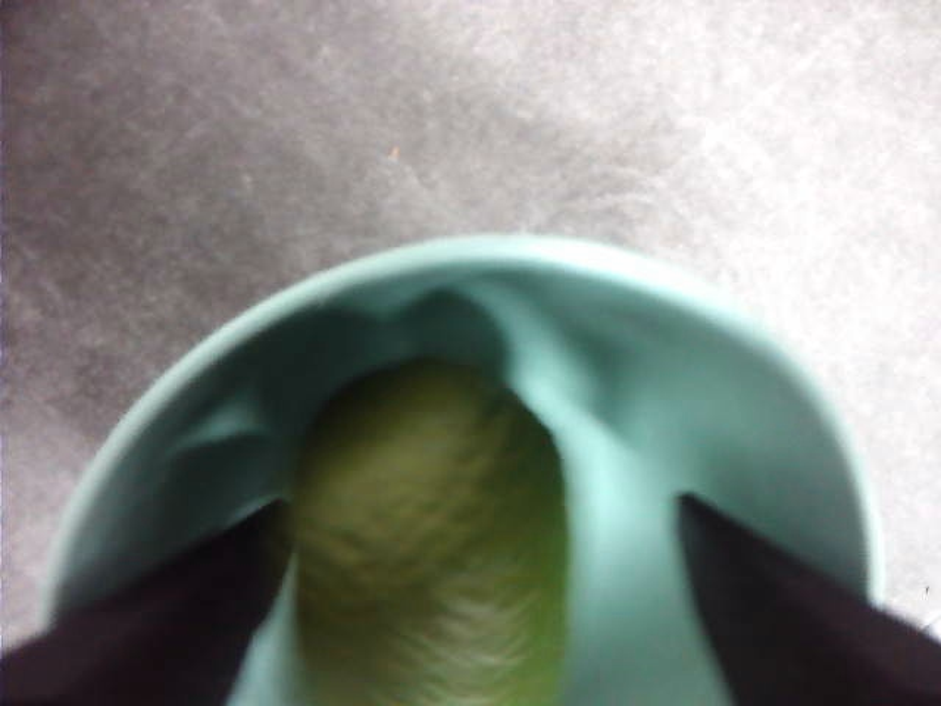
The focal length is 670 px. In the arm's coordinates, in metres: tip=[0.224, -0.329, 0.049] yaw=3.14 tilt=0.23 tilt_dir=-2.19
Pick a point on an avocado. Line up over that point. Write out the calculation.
Avocado: pixel (427, 537)
Going straight down, the gripper lands at: (486, 513)
Gap right in the image: about -0.012 m
Gap up in the image: about 0.006 m, after correcting for the viewing angle (in raw pixels, the point is below the landing spot)
Image right, in the arm's axes = (cos(yaw), sin(yaw)) = (cos(3.14), sin(3.14)) = (-1.000, 0.002)
Image up, in the arm's axes = (-sin(yaw), cos(yaw)) = (-0.002, -1.000)
Move = gap right * image right + gap up * image up = -0.012 * (-1.000, 0.002) + 0.006 * (-0.002, -1.000) = (0.012, -0.006) m
Target = tip + move = (0.224, -0.329) + (0.012, -0.006) = (0.236, -0.335) m
Distance to move = sqrt(0.012^2 + (-0.006)^2) = 0.013 m
Lined up to begin with (within 0.02 m)? 0.013 < 0.02, so yes
